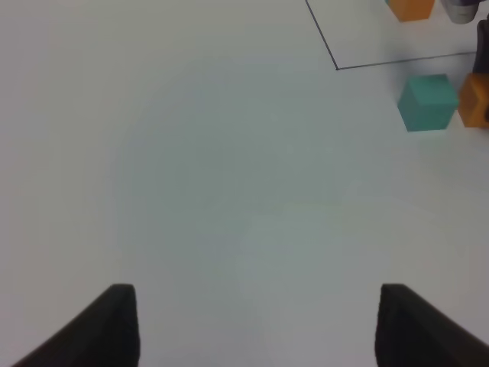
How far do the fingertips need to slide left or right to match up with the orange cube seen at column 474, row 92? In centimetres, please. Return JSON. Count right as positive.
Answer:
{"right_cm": 22.4}
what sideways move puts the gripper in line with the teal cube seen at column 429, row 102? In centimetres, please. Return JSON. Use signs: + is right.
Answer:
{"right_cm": 17.5}
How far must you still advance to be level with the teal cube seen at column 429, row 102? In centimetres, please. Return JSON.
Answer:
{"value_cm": 35.0}
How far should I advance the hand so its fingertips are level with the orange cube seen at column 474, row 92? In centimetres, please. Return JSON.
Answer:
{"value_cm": 36.2}
